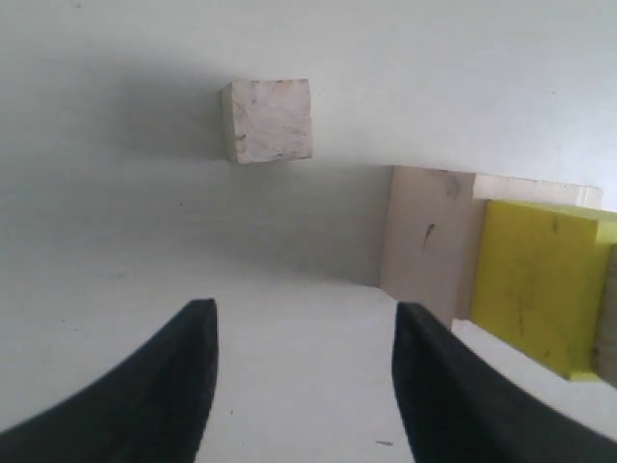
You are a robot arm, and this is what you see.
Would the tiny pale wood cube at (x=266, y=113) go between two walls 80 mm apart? yes
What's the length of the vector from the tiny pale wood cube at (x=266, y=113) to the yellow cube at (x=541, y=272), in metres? Straight-line distance, the tiny pale wood cube at (x=266, y=113) to the yellow cube at (x=541, y=272): 0.141 m.
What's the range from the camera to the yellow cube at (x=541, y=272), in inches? The yellow cube at (x=541, y=272) lies at roughly 7.6 in from the camera.
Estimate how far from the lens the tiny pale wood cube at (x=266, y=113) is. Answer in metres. The z-distance from the camera to the tiny pale wood cube at (x=266, y=113) is 0.231 m.
